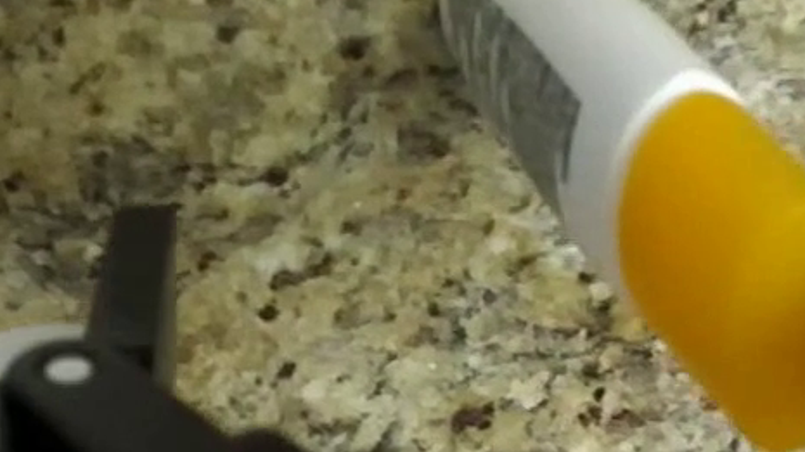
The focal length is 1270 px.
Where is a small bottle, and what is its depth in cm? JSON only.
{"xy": [698, 215], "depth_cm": 16.1}
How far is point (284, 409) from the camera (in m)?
0.287
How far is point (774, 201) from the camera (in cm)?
15.5
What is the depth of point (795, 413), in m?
0.155
